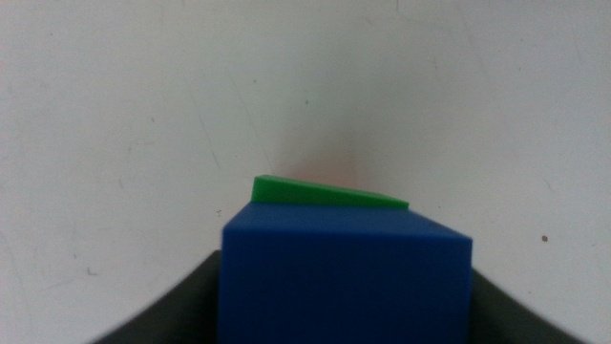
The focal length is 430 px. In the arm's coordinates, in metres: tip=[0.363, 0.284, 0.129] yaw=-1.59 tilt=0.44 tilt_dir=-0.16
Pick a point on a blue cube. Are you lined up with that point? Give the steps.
Blue cube: at (342, 273)
Spot straight below the gripper: (325, 290)
Gap right in the picture ≈ 0.001 m
Gap up in the picture ≈ 0.008 m
Picture right, in the arm's axes = (cos(yaw), sin(yaw)) = (cos(-1.59), sin(-1.59)) = (-0.019, -1.000)
Picture up, in the arm's axes = (-sin(yaw), cos(yaw)) = (1.000, -0.019)
Move = gap right * picture right + gap up * picture up = 0.001 * (-0.019, -1.000) + 0.008 * (1.000, -0.019) = (0.008, -0.001) m
Goal = tip + move = (0.363, 0.284) + (0.008, -0.001) = (0.371, 0.283) m
Distance to move = sqrt(0.008^2 + (-0.001)^2) = 0.008 m
Lined up (within 0.02 m)? 0.008 < 0.02, so yes
